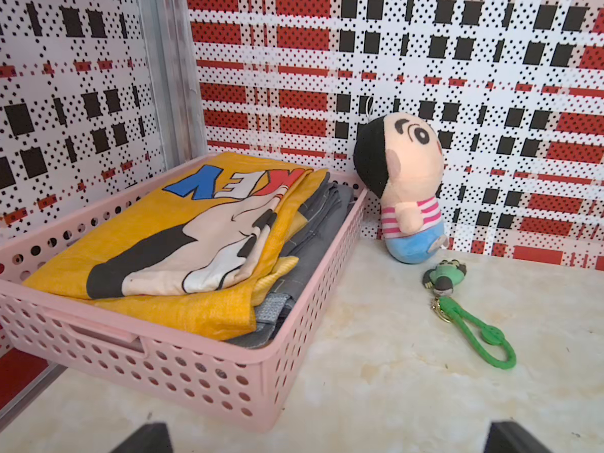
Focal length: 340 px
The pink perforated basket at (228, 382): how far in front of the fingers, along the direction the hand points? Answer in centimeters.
9.5
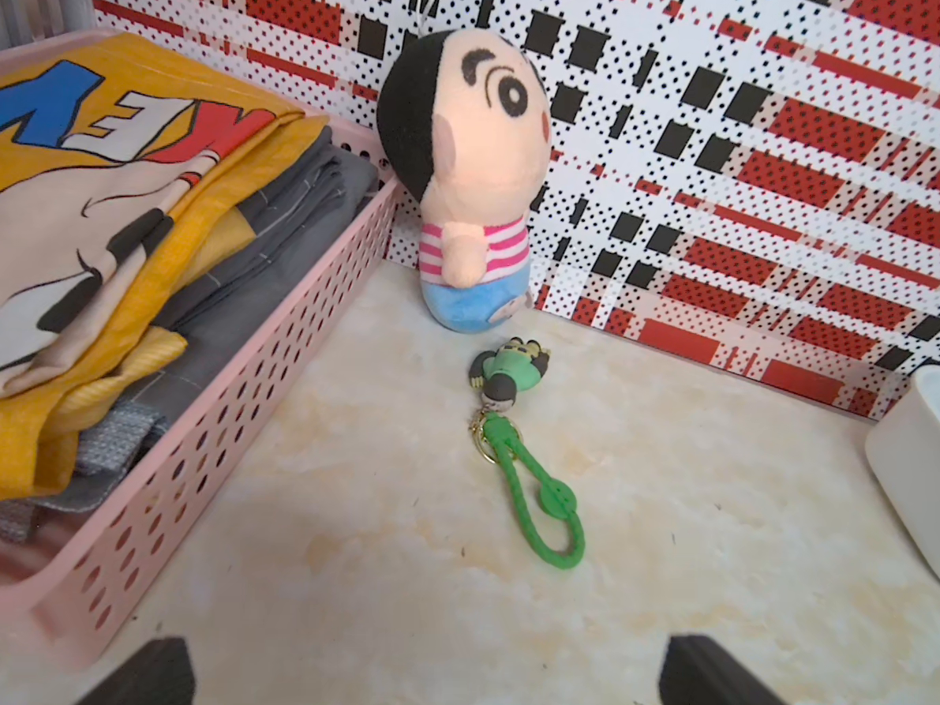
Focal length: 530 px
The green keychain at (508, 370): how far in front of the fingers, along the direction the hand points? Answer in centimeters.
24.0
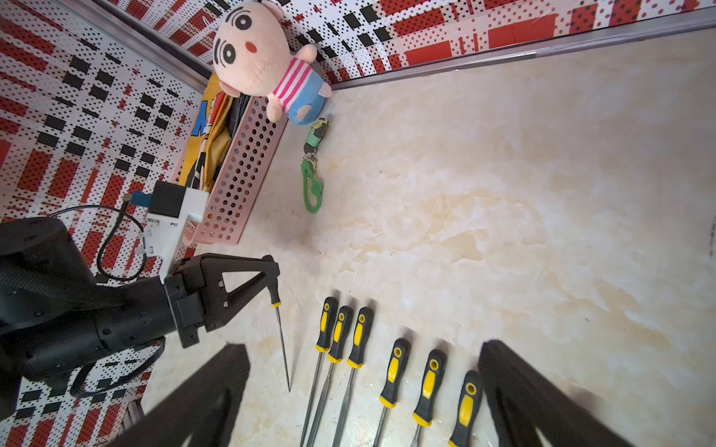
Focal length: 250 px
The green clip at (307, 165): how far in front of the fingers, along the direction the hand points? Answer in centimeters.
34.9
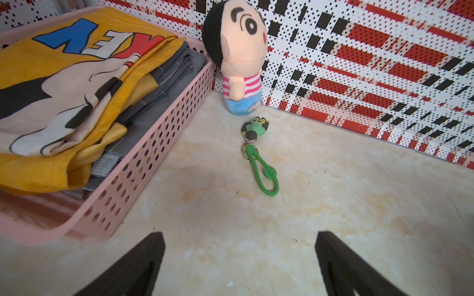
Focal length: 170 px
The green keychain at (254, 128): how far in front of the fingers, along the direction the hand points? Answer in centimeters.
22.9
